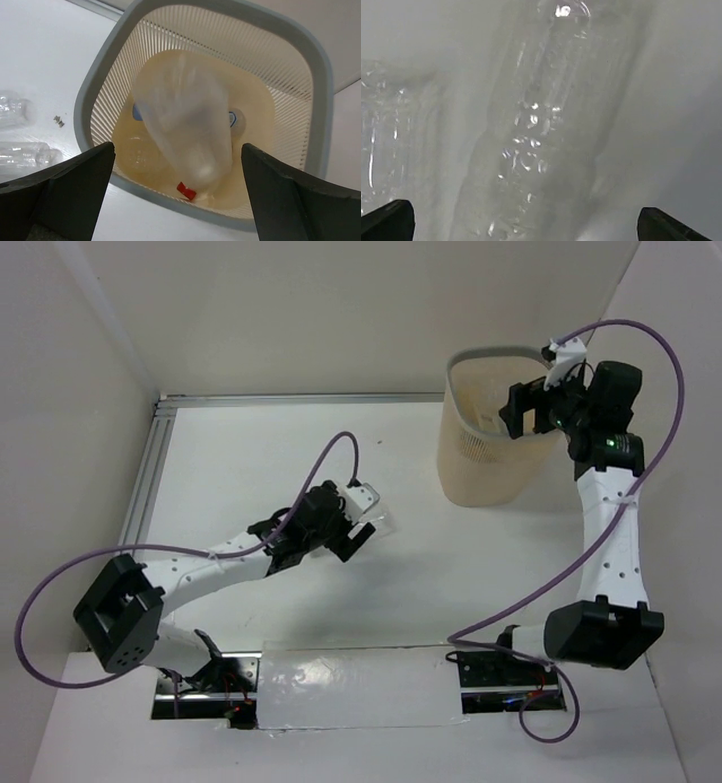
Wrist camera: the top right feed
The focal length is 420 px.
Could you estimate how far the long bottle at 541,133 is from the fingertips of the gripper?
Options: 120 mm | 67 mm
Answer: 120 mm
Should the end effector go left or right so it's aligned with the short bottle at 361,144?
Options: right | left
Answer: left
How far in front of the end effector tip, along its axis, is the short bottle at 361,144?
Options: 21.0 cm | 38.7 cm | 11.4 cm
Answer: 11.4 cm
